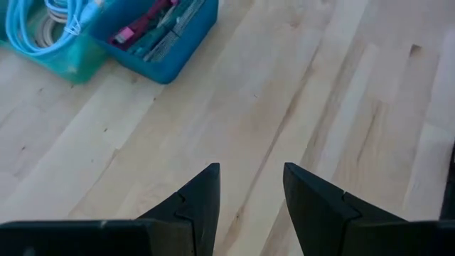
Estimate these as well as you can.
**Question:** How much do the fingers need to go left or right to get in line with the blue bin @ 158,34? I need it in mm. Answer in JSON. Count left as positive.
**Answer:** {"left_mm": 127}

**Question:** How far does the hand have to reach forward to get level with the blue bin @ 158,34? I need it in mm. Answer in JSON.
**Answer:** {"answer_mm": 307}

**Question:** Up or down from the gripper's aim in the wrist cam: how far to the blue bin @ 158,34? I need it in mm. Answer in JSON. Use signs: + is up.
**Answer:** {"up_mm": 75}

